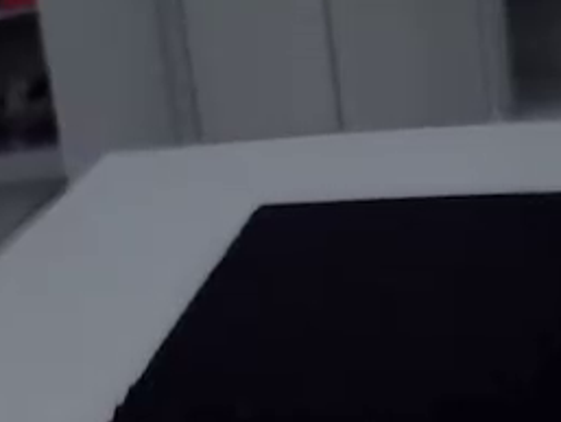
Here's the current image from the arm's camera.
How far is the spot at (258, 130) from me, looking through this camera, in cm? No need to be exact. 374
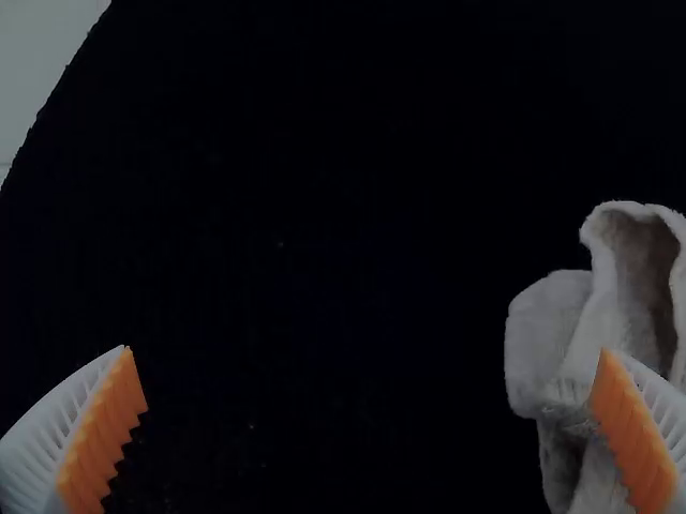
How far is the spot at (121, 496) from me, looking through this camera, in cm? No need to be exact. 17
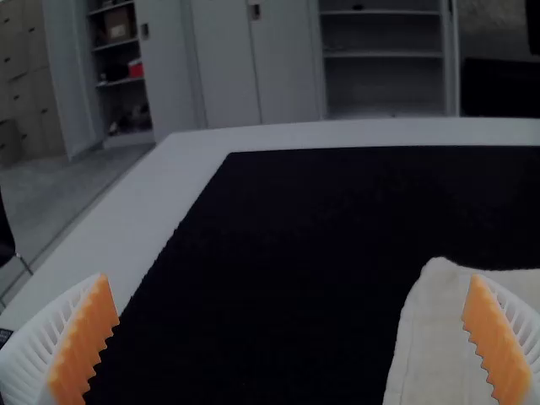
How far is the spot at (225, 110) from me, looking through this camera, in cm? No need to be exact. 360
